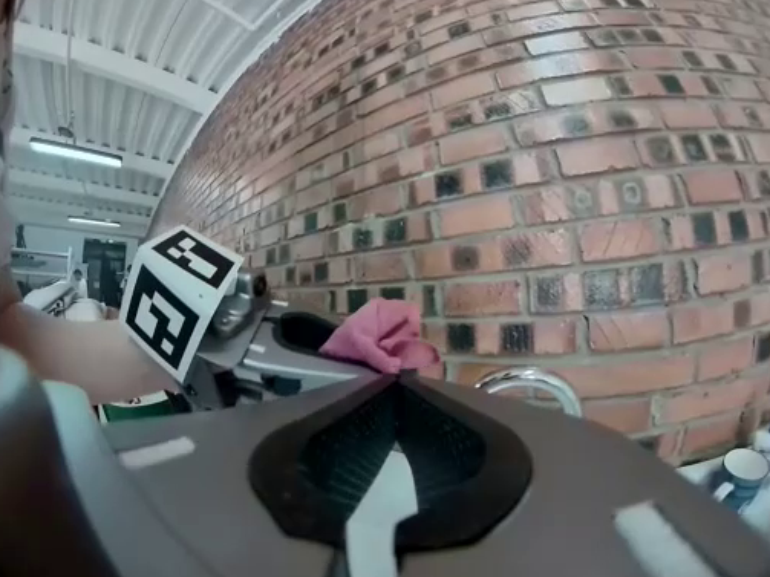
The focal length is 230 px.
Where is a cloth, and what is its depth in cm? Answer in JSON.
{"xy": [383, 335], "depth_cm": 17.0}
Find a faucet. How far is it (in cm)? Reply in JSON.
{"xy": [530, 374], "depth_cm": 21.0}
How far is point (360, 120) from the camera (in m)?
0.46
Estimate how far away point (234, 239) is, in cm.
73.3
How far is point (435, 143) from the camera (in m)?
0.37
